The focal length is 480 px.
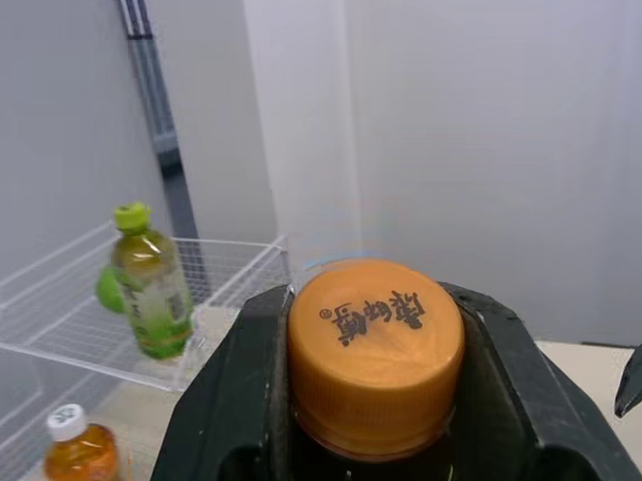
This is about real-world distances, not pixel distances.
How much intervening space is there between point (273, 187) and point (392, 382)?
0.867 meters

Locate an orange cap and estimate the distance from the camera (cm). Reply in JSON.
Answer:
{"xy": [374, 355], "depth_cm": 7.2}

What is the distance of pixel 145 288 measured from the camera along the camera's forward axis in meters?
0.448

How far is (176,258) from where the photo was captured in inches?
18.40

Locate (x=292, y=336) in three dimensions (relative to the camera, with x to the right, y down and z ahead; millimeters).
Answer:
(-5, 15, 75)

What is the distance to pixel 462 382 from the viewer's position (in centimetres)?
7.8

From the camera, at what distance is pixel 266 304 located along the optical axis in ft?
0.264

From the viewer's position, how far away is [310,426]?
0.077 m

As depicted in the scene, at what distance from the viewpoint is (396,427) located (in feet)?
0.236

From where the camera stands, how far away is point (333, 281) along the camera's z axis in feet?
0.276

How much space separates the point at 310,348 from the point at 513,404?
3.0 centimetres

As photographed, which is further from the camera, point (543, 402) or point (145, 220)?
point (145, 220)

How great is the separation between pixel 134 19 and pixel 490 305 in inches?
37.51

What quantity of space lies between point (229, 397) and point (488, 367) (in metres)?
0.037

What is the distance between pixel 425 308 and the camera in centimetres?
8.0

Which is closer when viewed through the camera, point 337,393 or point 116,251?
point 337,393

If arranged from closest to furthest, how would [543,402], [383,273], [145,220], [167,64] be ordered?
[543,402]
[383,273]
[145,220]
[167,64]

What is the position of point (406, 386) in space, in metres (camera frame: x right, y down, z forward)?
(0.012, 0.021, 0.068)
